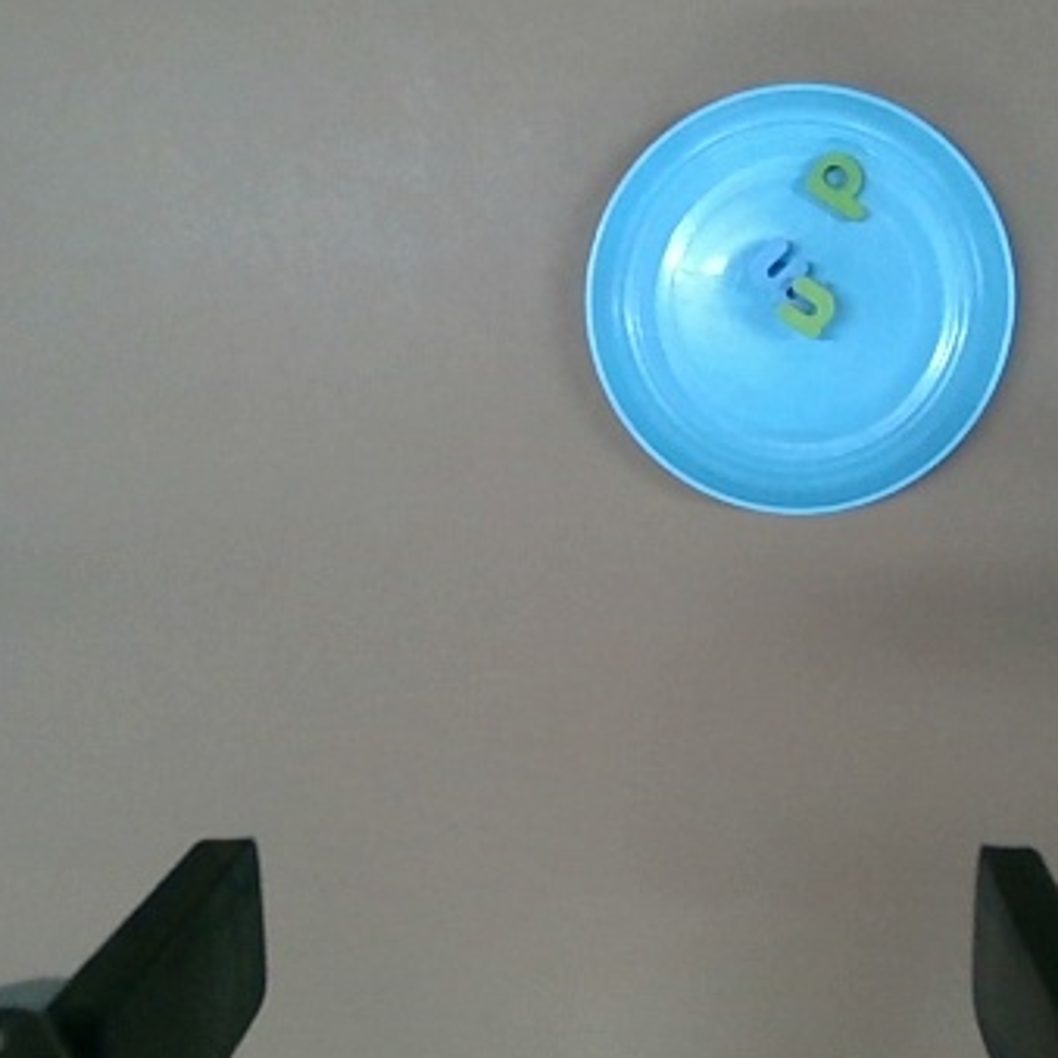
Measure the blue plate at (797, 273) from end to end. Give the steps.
Real size ~ 20.1 cm
Endpoints: (802, 85), (802, 513)
Apparent size = 513 - 85 = 428 px
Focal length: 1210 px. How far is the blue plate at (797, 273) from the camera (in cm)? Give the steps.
Depth = focal length * real size / apparent size = 1210 * 20.1 / 428 = 56.8 cm
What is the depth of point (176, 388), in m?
0.61
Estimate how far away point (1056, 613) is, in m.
0.61
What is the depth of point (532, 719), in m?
0.63
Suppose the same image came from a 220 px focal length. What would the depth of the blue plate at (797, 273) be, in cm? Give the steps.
Depth = focal length * real size / apparent size = 220 * 20.1 / 428 = 10.3 cm
